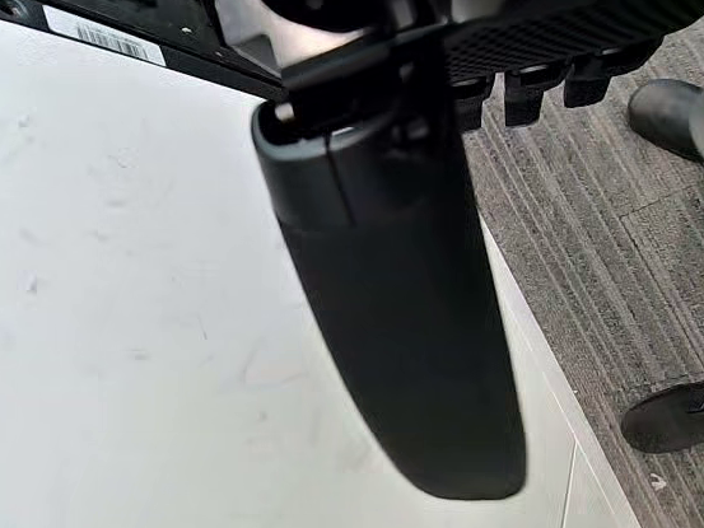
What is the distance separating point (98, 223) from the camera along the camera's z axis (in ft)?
0.597

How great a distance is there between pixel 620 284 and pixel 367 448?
49.2 cm

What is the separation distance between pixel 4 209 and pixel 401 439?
0.172 metres

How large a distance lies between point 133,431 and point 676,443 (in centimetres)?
72.7

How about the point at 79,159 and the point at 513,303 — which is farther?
the point at 513,303

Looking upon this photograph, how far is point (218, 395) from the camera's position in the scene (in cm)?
20.5

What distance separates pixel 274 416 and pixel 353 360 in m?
0.185

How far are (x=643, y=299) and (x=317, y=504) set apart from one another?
560 millimetres

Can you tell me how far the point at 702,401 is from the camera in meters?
0.553

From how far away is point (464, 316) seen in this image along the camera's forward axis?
62 millimetres

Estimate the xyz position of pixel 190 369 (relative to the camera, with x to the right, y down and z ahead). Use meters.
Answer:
(-0.081, 0.053, 0.196)

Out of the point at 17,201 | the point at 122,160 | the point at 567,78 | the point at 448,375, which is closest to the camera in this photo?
the point at 448,375

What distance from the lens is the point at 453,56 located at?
0.201ft

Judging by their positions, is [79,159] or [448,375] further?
[79,159]

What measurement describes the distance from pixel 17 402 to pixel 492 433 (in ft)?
0.493

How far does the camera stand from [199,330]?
8.28 inches

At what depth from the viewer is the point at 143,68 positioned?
256mm

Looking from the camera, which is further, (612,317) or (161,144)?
(612,317)

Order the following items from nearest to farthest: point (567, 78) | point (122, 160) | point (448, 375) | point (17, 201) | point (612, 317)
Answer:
point (448, 375)
point (567, 78)
point (17, 201)
point (122, 160)
point (612, 317)

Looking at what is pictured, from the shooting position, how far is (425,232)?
0.182 feet

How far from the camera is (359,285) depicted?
0.202 feet

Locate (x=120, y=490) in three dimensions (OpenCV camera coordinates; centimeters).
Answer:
(-8.6, 8.4, 14.4)

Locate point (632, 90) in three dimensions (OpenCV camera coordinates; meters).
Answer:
(0.413, -0.255, 0.562)
